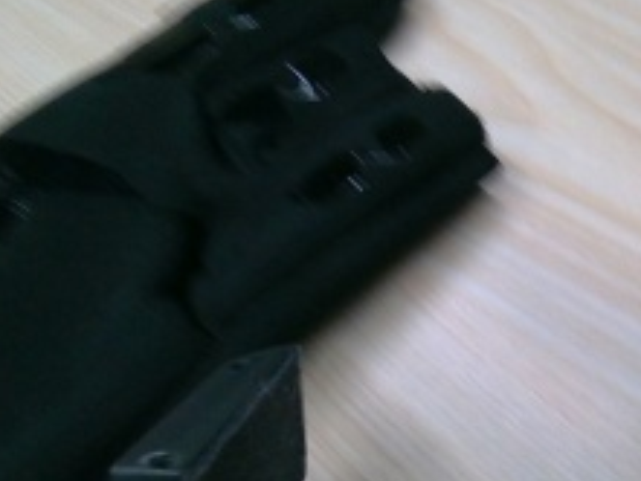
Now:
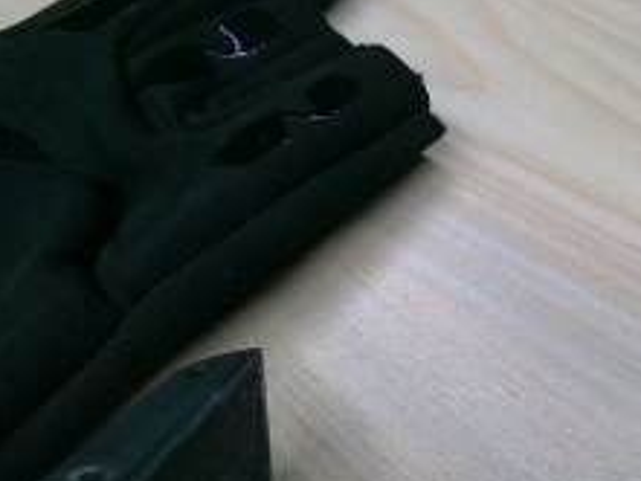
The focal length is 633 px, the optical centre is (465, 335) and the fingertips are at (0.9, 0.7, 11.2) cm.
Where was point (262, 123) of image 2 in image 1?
[332, 160]
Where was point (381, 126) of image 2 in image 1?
[441, 161]
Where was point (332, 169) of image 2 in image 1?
[398, 204]
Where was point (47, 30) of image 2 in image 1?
[135, 74]
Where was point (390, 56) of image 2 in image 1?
[452, 99]
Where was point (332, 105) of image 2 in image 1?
[396, 142]
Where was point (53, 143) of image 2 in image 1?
[142, 179]
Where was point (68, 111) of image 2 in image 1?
[154, 149]
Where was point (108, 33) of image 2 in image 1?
[189, 75]
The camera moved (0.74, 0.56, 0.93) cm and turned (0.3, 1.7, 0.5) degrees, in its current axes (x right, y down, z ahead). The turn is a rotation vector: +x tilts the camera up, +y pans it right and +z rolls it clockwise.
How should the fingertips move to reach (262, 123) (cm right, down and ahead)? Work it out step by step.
Match in image 1: (332, 160)
Lens distortion: small
With the camera's turn undone = (332, 160) rotated by (-0.3, -1.7, -0.5) degrees = (311, 164)
Parallax in x = 311 - 262 = 49 px
Pixels from centre = 311 - 465 = -154 px
Depth = (focal length · move right - pixels from centre · move ahead) / parallax = (633 · 0.74 - (-154) · 0.93) / 49 = (468.42 - (-143.22)) / 49 = 611.64 / 49 = 12.5 cm
Right of the camera = (x - centre x) · depth / focal length = (262 - 465) · 12.5 / 633 = -4.0 cm
Down from the camera = (y - centre y) · depth / focal length = (123 - 335) · 12.5 / 633 = -4.2 cm
From the fingertips = (right, down, depth) - fingertips = (-4.0, -4.2, 12.5) - (0.9, 0.7, 11.2) = (-4.9, -4.9, 1.3) cm
Between the fingers? no
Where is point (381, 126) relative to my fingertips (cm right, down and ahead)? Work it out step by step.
Match in image 1: (441, 161)
Lens distortion: small
With the camera's turn undone = (441, 161) rotated by (-0.3, -1.7, -0.5) degrees = (421, 165)
Parallax in x = 421 - 381 = 40 px
Pixels from centre = 421 - 465 = -44 px
Depth = (focal length · move right - pixels from centre · move ahead) / parallax = (633 · 0.74 - (-44) · 0.93) / 40 = (468.42 - (-40.92)) / 40 = 509.34 / 40 = 12.7 cm
Right of the camera = (x - centre x) · depth / focal length = (381 - 465) · 12.7 / 633 = -1.7 cm
Down from the camera = (y - centre y) · depth / focal length = (126 - 335) · 12.7 / 633 = -4.2 cm
From the fingertips = (right, down, depth) - fingertips = (-1.7, -4.2, 12.7) - (0.9, 0.7, 11.2) = (-2.6, -4.9, 1.5) cm
Between the fingers? no
